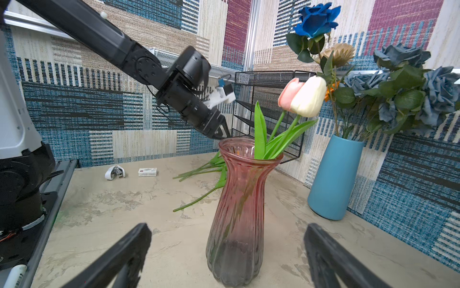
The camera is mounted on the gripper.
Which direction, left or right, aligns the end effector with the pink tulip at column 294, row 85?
Right
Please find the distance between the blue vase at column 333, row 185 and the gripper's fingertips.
About 0.446 metres
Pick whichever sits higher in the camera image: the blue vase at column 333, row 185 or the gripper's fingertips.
The blue vase at column 333, row 185
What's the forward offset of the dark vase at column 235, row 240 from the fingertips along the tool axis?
About 0.099 metres
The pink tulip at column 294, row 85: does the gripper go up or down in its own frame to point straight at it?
Up
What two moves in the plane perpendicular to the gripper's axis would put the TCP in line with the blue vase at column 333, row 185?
Right 0.287 metres; down 0.204 metres
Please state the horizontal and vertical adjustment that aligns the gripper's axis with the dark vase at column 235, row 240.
Right 0.015 metres; down 0.154 metres
